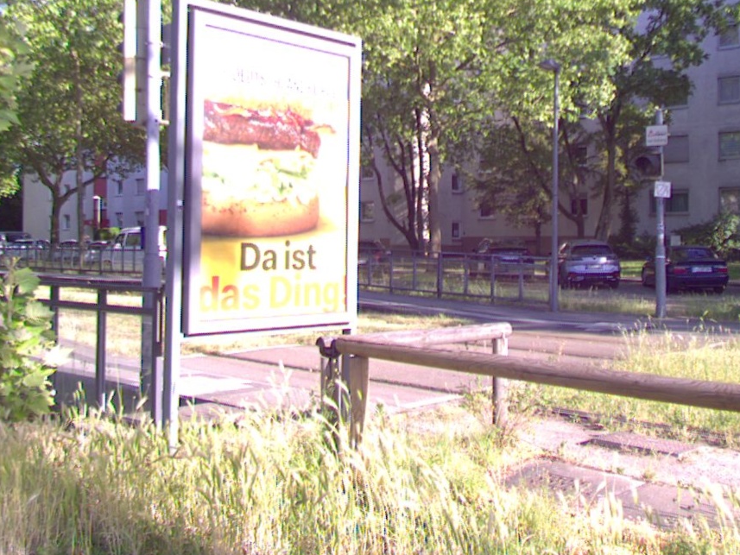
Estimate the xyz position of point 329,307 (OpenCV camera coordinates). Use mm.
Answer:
(-263, 193, 5804)

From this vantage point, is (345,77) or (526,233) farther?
(526,233)

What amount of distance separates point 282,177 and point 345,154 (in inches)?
22.0

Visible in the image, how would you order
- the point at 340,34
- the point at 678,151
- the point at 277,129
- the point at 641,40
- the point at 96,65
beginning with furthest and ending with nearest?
the point at 678,151
the point at 641,40
the point at 96,65
the point at 340,34
the point at 277,129

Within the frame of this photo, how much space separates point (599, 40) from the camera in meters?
26.0

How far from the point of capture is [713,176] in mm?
42981

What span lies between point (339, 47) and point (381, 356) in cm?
510

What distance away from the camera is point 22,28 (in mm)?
5341

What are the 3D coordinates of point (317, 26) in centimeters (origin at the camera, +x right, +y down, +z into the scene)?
(-35, -162, 566)

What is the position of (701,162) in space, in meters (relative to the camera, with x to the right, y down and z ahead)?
(17.15, -5.76, 43.33)

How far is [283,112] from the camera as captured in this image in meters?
5.47

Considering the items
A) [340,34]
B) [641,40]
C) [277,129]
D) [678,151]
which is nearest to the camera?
[277,129]

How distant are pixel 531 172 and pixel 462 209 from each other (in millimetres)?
16183

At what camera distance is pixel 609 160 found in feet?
137

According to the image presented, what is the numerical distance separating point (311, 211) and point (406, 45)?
19645 millimetres

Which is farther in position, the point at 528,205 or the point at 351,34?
the point at 528,205

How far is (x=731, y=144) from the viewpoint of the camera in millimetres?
42545

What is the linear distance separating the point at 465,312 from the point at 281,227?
10778mm

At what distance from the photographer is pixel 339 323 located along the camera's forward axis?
5.88m

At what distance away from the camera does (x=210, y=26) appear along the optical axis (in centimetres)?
508

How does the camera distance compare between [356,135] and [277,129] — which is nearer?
[277,129]

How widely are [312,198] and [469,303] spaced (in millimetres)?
12032

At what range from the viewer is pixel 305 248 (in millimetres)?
5612
